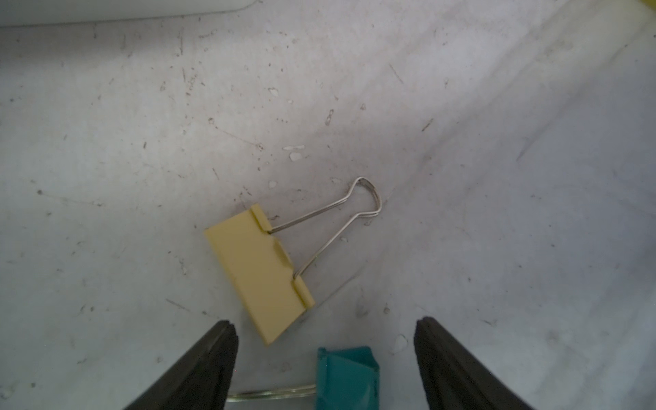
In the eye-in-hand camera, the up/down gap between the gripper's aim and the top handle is 2.9 centimeters up.
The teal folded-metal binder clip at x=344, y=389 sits 2.3 centimeters from the gripper's fingertips.
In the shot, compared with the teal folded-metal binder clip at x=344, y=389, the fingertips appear higher.
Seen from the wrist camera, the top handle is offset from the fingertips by 2.2 centimeters to the right.
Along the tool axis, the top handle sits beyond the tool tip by 4.1 centimeters.
